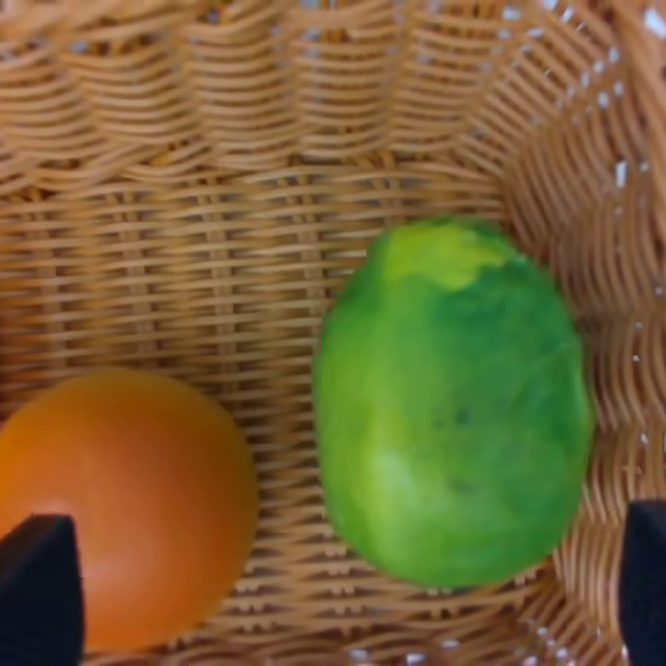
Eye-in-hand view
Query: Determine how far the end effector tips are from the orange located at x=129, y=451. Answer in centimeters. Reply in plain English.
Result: From the fingertips, the distance to the orange located at x=129, y=451 comes to 9 cm.
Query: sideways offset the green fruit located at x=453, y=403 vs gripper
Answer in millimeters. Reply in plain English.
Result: The left-right offset of the green fruit located at x=453, y=403 with respect to the end effector is 24 mm to the right.
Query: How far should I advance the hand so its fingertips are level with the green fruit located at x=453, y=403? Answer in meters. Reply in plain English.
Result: To be level with the green fruit located at x=453, y=403, the gripper must still advance 0.06 m.
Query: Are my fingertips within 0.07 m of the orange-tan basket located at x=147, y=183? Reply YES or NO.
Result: NO
